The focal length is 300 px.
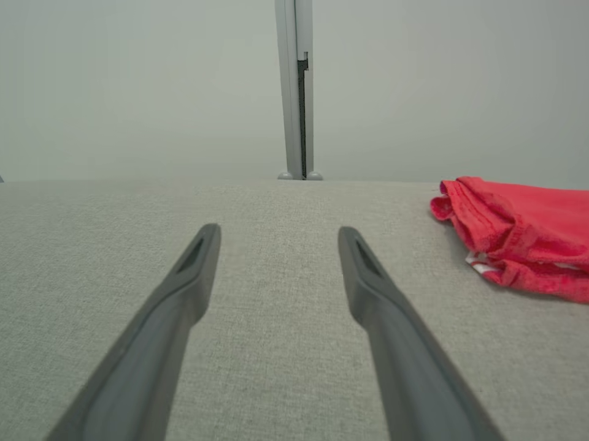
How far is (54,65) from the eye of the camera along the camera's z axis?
26.35 inches

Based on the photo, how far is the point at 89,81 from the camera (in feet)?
2.224

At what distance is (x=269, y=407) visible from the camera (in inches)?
6.62

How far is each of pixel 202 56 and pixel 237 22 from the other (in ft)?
0.336

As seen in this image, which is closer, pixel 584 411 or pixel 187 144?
pixel 584 411

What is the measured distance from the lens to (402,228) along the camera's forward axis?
11.95 inches

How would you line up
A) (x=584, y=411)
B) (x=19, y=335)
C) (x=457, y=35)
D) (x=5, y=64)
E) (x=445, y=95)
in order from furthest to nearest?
(x=5, y=64)
(x=445, y=95)
(x=457, y=35)
(x=19, y=335)
(x=584, y=411)

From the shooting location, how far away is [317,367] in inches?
7.31

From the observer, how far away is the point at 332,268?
0.838ft

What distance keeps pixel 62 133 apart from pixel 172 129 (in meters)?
0.341

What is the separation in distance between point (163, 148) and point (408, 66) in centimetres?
58.7

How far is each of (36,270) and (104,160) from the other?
2.073 feet

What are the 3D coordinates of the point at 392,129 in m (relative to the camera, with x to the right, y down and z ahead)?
(0.206, -0.193, 0.634)

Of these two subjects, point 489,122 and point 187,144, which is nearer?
point 489,122

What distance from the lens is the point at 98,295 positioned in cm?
24.0

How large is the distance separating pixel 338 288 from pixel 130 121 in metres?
0.717

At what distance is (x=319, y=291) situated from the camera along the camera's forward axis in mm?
234

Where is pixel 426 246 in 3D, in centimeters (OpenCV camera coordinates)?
(12.0, 2.3, 27.7)

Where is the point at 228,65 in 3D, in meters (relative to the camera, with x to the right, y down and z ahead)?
(-0.137, -0.324, 0.609)

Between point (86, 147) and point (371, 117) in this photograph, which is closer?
point (371, 117)

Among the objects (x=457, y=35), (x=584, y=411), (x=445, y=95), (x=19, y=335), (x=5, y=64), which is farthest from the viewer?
(x=5, y=64)

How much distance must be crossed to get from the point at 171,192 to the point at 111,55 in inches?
18.55

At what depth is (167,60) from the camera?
0.623 meters
